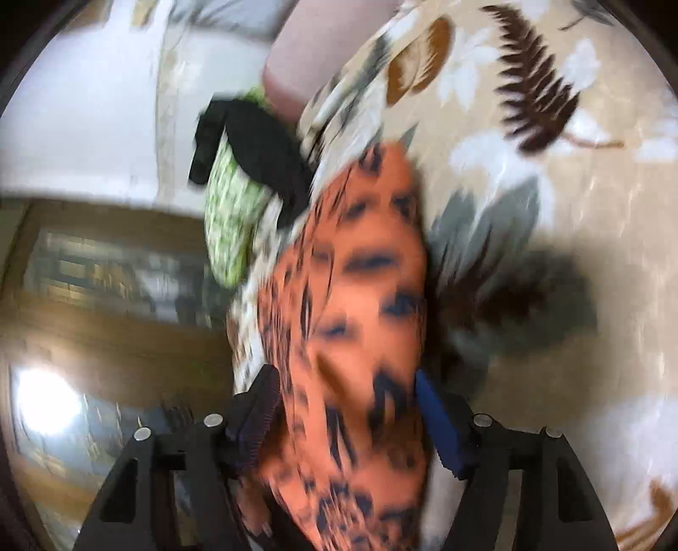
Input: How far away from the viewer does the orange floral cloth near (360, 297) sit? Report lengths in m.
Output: 0.124 m
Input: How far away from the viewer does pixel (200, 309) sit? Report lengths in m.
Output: 1.062 m
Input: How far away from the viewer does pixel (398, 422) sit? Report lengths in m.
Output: 0.110 m
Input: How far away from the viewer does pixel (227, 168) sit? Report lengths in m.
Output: 0.494 m
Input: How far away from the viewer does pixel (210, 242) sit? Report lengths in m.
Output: 0.656 m
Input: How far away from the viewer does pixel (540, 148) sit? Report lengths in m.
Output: 0.093 m
